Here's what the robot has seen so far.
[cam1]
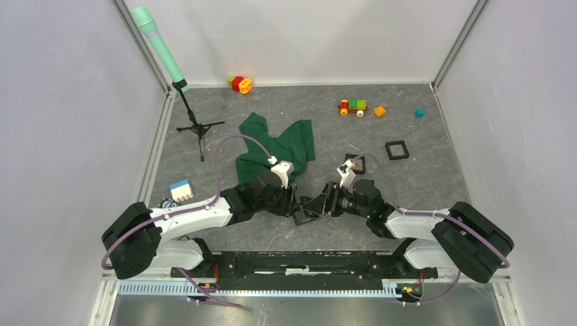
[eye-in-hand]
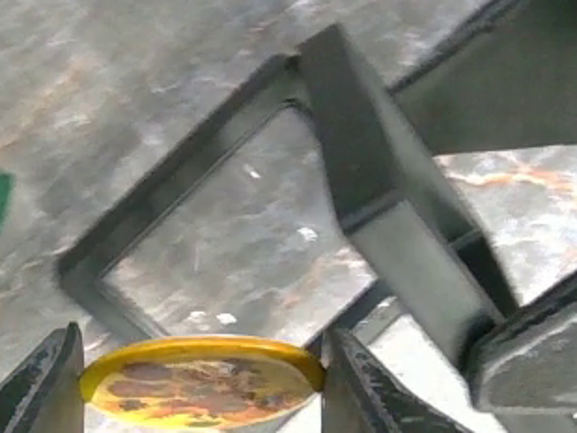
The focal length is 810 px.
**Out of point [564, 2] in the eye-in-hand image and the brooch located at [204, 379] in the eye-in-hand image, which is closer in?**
the brooch located at [204, 379] in the eye-in-hand image

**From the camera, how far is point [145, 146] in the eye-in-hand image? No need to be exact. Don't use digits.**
one hundred ninety-six millimetres

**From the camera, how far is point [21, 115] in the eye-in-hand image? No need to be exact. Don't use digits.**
one hundred eighty millimetres

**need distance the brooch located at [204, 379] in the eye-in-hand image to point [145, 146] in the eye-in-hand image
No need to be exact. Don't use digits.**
eighty-three millimetres

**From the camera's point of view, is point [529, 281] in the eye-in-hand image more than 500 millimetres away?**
no

